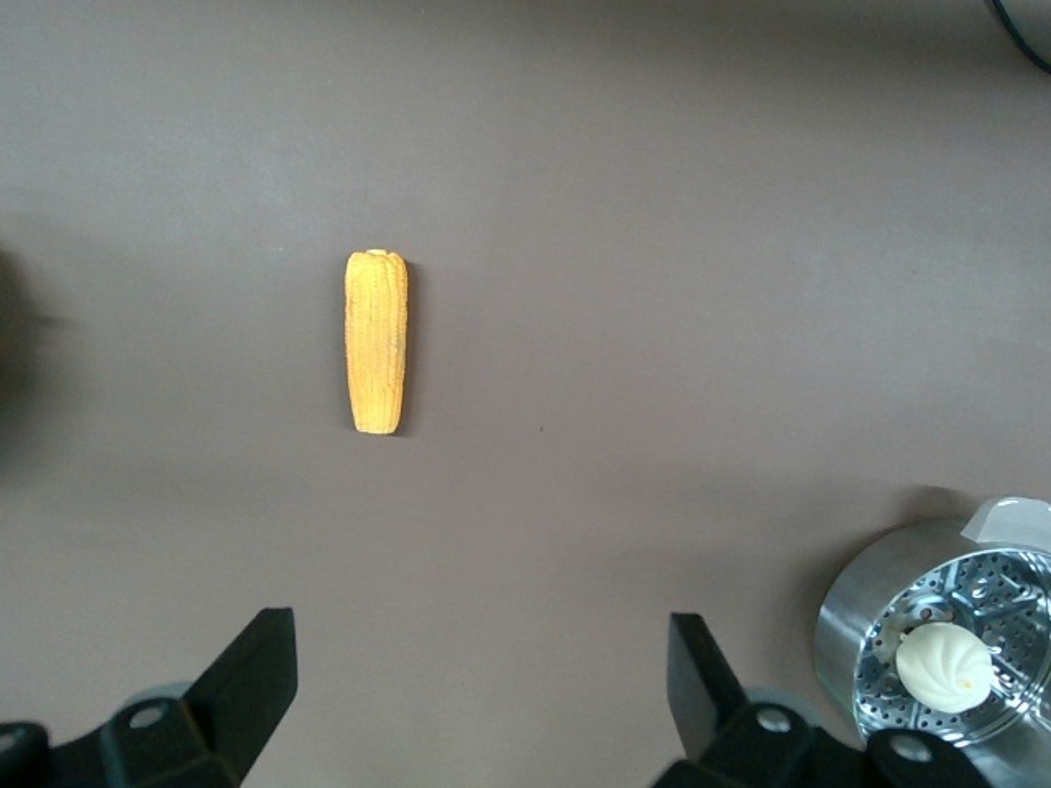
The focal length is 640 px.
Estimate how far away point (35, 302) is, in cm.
56.1
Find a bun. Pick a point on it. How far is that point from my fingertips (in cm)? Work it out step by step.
Where the fingertips would meet: pixel (487, 627), depth ≈ 16.4 cm
Bun: pixel (948, 662), depth ≈ 56.8 cm
Forward = object depth - fingertip depth = 56.8 - 16.4 = 40.4 cm
Right of the fingertips ≈ 38.8 cm
Down from the fingertips ≈ 18.0 cm
Straight-line distance = √(forward² + right² + down²) = √(40.4² + 38.8² + 18.0²) = 58.8 cm
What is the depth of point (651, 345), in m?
0.567
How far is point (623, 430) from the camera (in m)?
0.577
